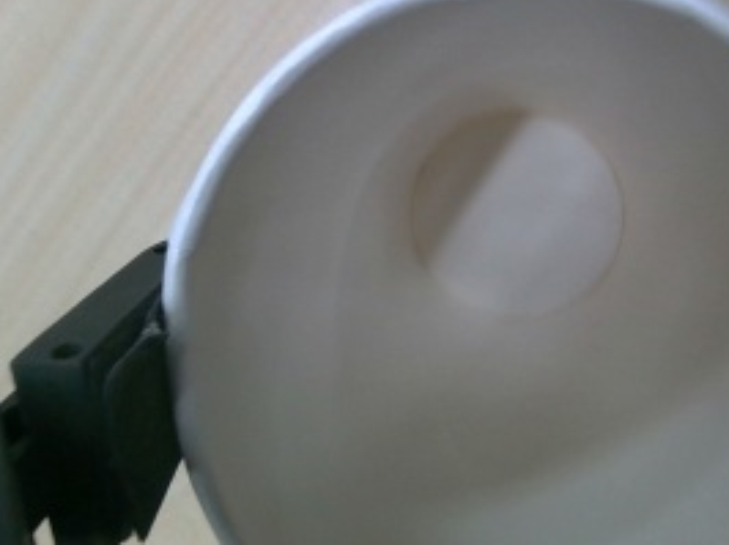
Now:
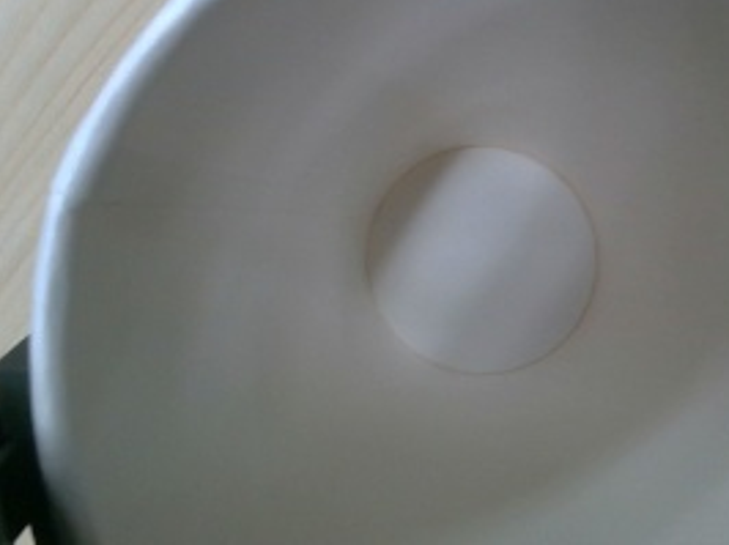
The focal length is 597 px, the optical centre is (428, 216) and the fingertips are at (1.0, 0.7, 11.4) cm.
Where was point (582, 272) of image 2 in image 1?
[610, 234]
